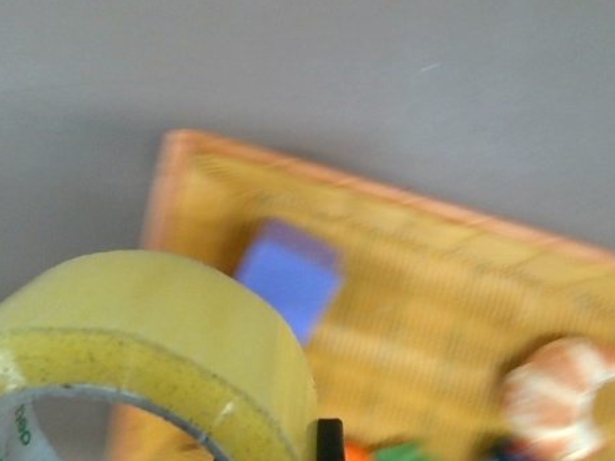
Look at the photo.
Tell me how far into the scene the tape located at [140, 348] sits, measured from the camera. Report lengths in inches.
The camera is 4.4 inches from the tape located at [140, 348].
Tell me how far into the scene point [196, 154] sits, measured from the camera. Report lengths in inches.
The camera is 13.4 inches from point [196, 154].
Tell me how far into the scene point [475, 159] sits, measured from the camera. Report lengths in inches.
The camera is 15.3 inches from point [475, 159].
